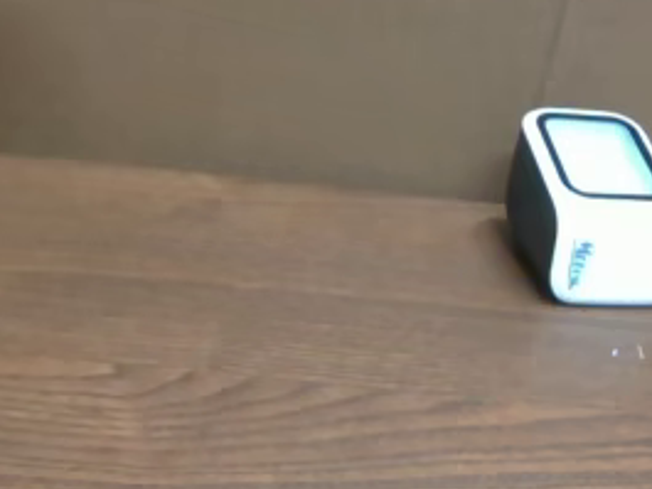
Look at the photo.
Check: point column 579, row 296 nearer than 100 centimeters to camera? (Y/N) Y
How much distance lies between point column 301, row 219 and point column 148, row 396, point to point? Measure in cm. Roughly 22.3 centimeters.
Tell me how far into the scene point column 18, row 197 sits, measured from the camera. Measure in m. Somewhere near 0.555 meters.
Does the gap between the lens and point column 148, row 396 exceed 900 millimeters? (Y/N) N
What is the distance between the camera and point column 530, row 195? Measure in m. Maybe 0.537 meters.
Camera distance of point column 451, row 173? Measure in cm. About 63.5 centimeters.
